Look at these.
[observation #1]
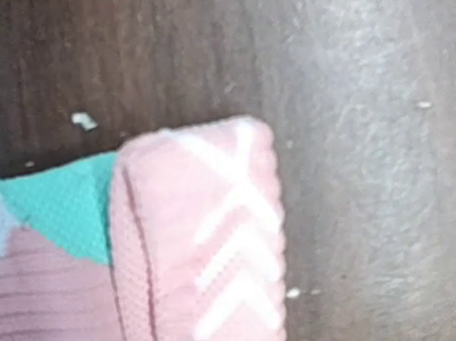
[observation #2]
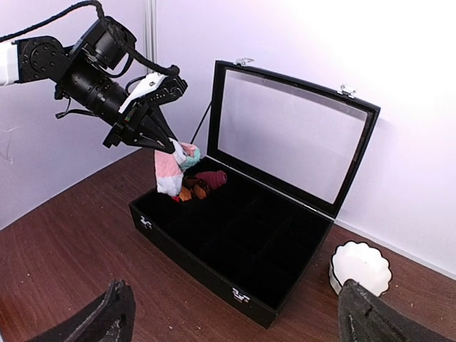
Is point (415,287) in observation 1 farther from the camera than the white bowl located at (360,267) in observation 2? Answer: No.
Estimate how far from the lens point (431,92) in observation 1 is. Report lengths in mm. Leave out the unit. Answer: 90
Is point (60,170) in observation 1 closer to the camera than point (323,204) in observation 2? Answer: Yes.
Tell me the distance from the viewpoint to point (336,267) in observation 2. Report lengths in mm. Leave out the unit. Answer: 423
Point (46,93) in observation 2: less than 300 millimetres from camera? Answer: No.
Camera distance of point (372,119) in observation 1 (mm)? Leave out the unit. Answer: 90
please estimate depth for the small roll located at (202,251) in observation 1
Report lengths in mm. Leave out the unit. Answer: 74
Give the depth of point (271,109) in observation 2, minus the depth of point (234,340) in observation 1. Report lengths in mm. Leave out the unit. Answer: 425
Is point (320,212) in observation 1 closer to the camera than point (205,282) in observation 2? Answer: Yes.
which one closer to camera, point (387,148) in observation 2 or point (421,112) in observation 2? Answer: point (421,112) in observation 2
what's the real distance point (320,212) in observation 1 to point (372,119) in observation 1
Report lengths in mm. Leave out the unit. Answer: 22
